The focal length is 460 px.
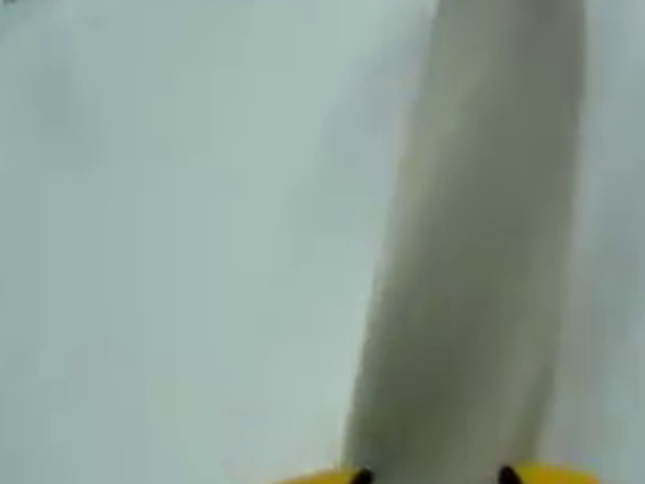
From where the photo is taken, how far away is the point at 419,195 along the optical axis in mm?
137

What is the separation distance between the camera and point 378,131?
16.8 centimetres

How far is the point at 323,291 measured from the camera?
160 millimetres

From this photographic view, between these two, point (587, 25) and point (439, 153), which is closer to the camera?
point (439, 153)

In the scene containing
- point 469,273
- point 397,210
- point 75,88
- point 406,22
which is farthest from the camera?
point 75,88

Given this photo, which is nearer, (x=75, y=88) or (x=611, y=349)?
(x=611, y=349)

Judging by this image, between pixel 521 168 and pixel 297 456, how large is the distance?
0.12m

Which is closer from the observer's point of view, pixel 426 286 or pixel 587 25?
pixel 426 286

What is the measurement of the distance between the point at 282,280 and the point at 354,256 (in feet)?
0.09

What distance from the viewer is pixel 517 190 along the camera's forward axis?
12.8 centimetres

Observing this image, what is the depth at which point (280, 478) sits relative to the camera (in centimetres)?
15.0

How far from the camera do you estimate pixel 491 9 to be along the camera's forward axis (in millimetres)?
150

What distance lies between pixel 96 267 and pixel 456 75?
0.17 metres

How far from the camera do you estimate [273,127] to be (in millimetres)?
180

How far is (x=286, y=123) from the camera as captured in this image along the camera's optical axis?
179 mm

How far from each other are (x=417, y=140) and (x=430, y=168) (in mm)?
21

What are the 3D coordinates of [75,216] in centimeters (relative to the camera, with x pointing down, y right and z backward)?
(-1.3, -12.1, -19.8)

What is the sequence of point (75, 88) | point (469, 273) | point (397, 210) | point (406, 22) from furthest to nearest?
point (75, 88) → point (406, 22) → point (397, 210) → point (469, 273)

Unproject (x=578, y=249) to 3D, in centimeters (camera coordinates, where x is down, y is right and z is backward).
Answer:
(0.2, 8.8, -14.1)

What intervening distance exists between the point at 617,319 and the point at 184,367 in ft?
0.53

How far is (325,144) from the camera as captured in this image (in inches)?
6.78

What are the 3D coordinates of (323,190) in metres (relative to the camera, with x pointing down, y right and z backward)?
(-0.019, 0.000, -0.168)
